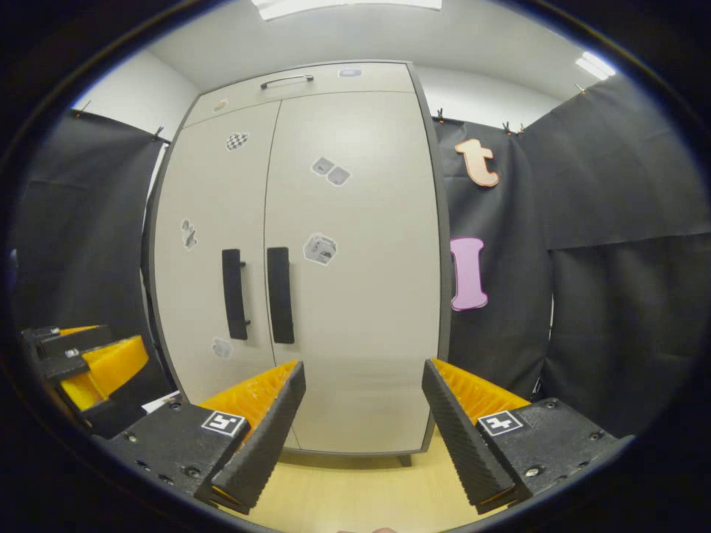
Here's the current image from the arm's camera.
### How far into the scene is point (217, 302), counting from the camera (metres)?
Estimated at 0.340 metres.

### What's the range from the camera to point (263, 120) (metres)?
It's 0.339 metres away.

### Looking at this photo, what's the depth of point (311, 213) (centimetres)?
Point (311, 213) sits about 32.9 centimetres away.

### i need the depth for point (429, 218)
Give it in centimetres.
That's 31.9 centimetres.

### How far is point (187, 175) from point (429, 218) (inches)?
They're about 17.5 inches apart.

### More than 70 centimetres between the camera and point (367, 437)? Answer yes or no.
no

